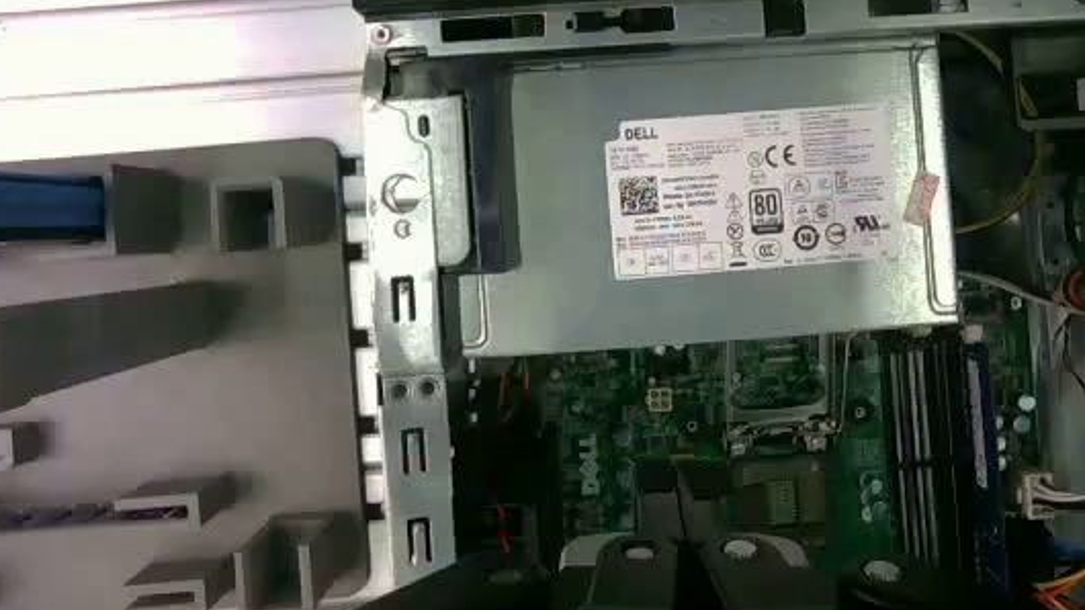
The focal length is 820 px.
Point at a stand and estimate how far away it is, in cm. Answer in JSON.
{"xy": [179, 363], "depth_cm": 36.2}
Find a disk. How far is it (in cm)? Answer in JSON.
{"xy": [35, 205], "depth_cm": 29.2}
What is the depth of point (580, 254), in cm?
21.9
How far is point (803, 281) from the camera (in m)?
0.220
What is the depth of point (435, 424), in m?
0.203
